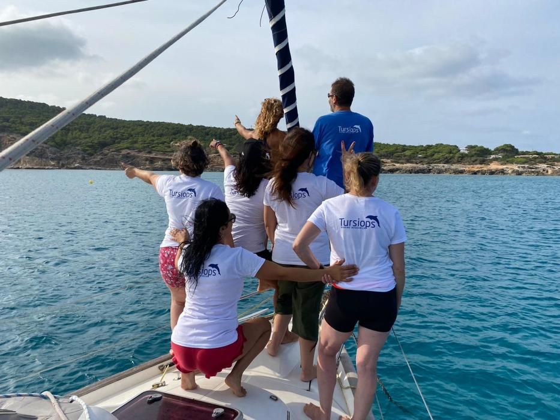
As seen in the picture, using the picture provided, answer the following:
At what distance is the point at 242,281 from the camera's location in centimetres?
293

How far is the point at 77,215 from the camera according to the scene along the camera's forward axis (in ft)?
80.3

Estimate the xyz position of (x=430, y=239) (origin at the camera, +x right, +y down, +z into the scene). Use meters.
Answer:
(6.57, 1.30, 17.66)

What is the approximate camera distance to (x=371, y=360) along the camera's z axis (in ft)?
9.04

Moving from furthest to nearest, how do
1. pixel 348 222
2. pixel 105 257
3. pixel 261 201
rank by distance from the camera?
1. pixel 105 257
2. pixel 261 201
3. pixel 348 222

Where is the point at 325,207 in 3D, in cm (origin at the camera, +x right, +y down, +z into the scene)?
(31, -1, 271)

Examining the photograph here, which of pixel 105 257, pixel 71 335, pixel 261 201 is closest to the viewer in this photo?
pixel 261 201

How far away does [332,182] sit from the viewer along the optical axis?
3.28 m

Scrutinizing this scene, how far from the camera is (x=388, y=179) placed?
7506 centimetres

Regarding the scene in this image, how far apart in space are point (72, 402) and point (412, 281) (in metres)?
10.8

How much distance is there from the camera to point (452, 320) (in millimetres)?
8625

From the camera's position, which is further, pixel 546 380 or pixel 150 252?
pixel 150 252

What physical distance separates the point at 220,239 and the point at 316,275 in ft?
2.36

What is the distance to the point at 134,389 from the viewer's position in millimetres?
3547

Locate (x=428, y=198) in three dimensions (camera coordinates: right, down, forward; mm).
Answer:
(13513, -1012, 36906)

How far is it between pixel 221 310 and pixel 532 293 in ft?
34.9

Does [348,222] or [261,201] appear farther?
[261,201]

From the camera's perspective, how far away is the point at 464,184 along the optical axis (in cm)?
6141

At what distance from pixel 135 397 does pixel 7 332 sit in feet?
22.0

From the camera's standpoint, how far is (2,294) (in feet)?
33.5

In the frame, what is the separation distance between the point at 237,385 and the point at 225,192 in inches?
66.2

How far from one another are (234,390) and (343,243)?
5.02ft

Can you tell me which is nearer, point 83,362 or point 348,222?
point 348,222
